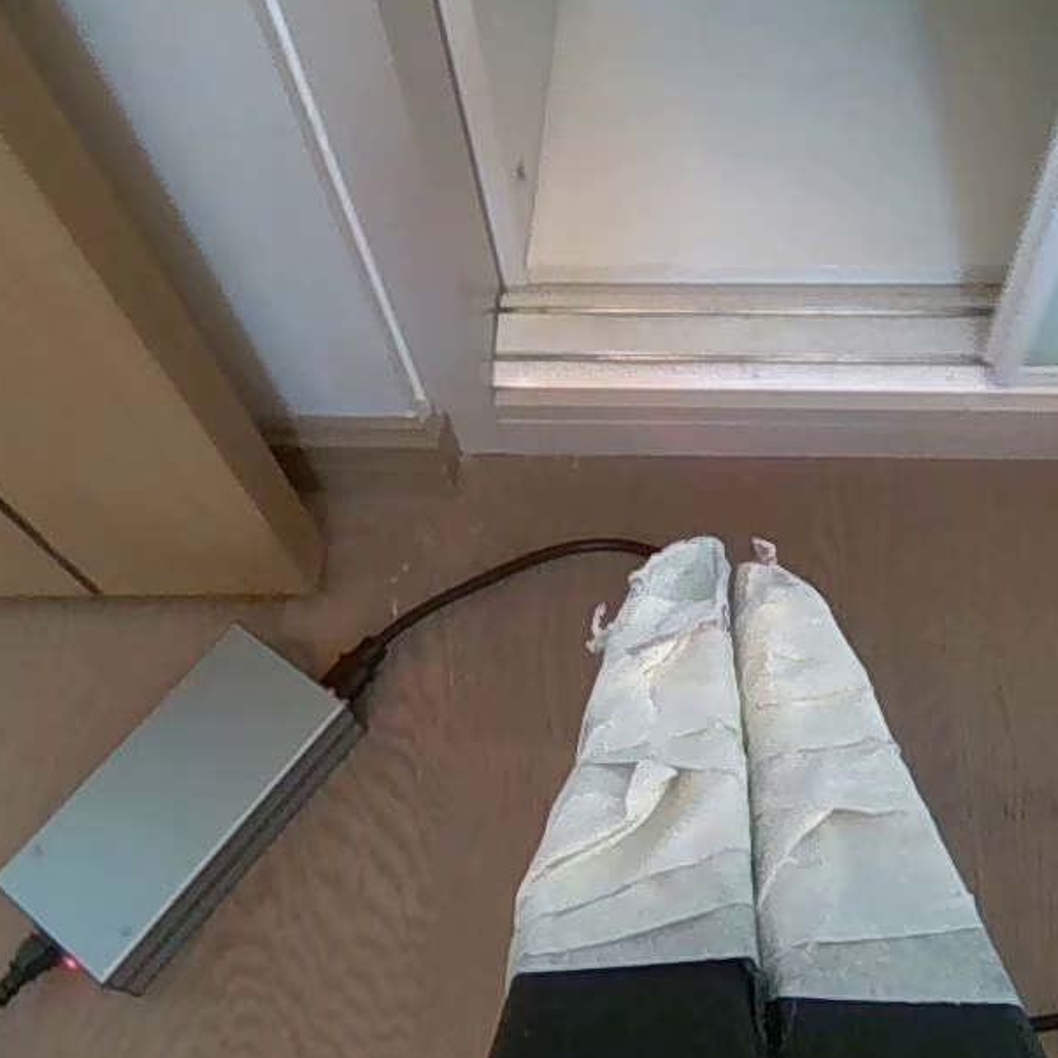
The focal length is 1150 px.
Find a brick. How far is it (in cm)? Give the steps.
Pixel: (178, 809)
Edge pixels: (56, 948), (303, 672)
Size in pixels = √((303 − 56)² + (948 − 672)²) = 370 px
Actual size ≈ 21.4 cm
Distance = focal length × actual size / size in pixels = 1150 × 21.4 / 370 = 66.5 cm
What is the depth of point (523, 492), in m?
0.846
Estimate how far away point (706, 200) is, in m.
0.858
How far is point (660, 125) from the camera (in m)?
0.890
